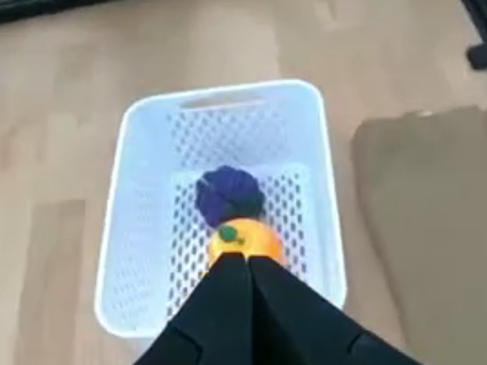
Measure the width of the dark purple lumpy toy at pixel (228, 195) from the image. A rough figure will do. Don't use digits. Five centimetres
Give the depth of the dark purple lumpy toy at pixel (228, 195) relative to the camera. A rough figure will do. Don't use digits. Forty-three centimetres
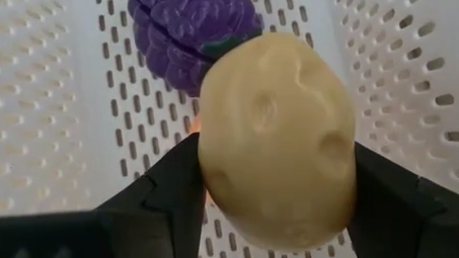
Measure the width of the tan-brown oval toy potato at pixel (278, 163) from the image. A rough figure will do. Don't use digits. Four centimetres
Give the depth of the dark purple lumpy toy at pixel (197, 18) relative to the camera. A rough figure will do. Don't use digits. Twelve centimetres
